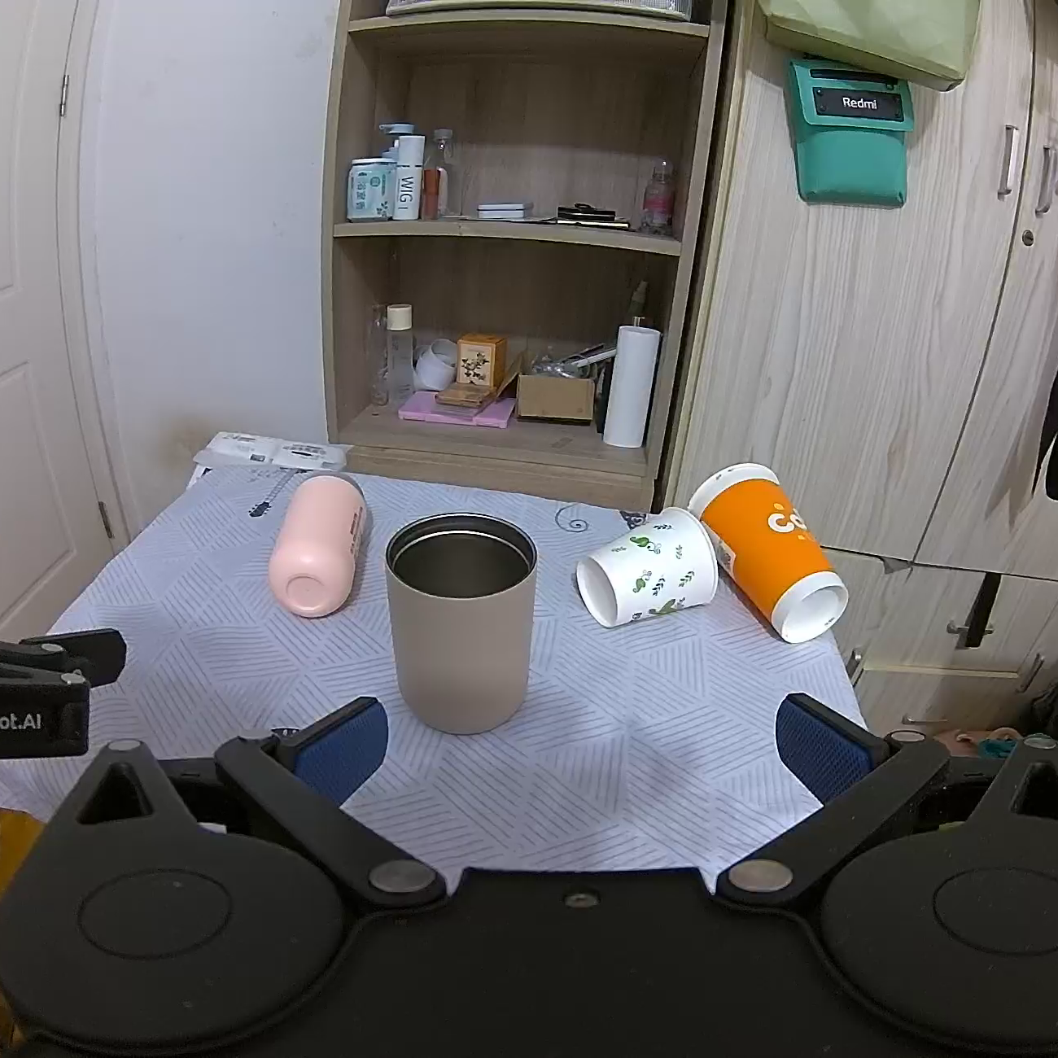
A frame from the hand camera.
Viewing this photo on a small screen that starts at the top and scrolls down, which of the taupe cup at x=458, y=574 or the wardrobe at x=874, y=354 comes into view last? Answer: The taupe cup.
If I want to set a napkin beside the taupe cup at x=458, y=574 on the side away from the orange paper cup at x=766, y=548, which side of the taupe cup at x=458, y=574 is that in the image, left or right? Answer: Left.
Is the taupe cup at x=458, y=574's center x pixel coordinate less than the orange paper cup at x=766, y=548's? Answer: Yes.
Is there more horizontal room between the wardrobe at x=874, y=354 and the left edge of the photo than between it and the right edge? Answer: Yes.
